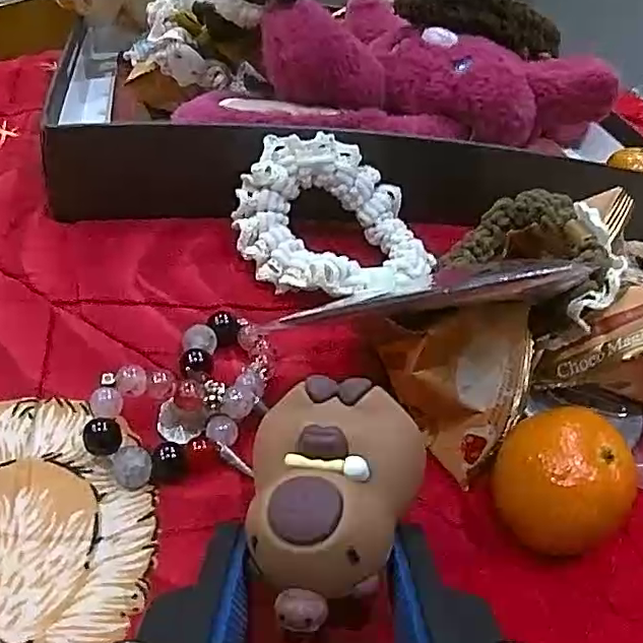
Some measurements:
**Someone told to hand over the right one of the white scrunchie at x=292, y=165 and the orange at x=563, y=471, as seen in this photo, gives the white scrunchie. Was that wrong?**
yes

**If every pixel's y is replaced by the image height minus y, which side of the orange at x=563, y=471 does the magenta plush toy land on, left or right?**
left

